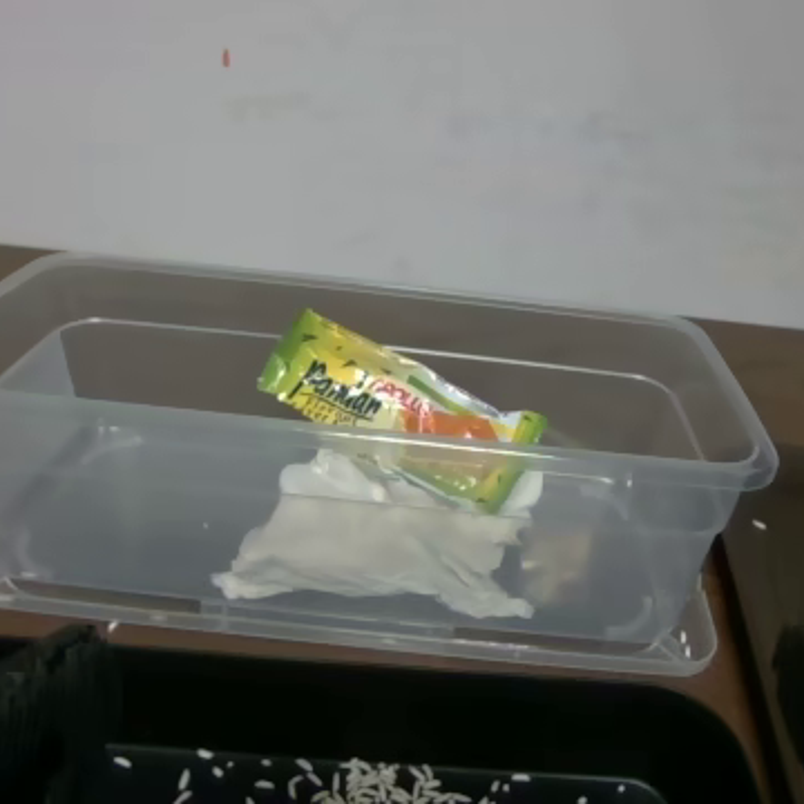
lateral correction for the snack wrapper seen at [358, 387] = left
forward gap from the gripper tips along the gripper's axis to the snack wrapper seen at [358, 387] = 0.24 metres
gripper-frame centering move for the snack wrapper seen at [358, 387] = 0.04 metres to the left; 0.07 metres down
